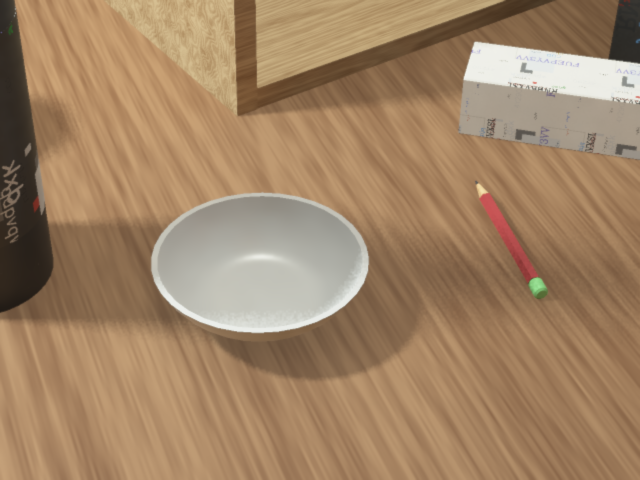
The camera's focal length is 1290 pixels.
camera range to the pencil at [512, 244] (cm):
68.7
point [340, 61] distance from lens (cm):
81.8
measured depth of the bowl at [259, 265] (cm):
67.5
straight-line distance the bowl at [259, 265] to point [305, 221] (cm):
3.4
